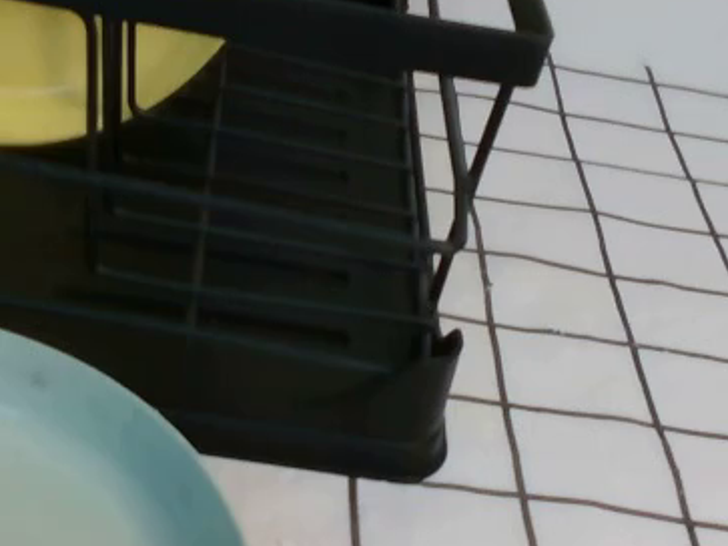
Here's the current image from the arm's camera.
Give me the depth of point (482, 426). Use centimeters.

38.1cm

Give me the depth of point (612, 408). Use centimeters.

40.7cm

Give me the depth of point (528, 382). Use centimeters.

40.7cm

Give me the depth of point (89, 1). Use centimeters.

26.5cm

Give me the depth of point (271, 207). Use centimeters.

43.3cm

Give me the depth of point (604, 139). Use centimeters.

55.0cm

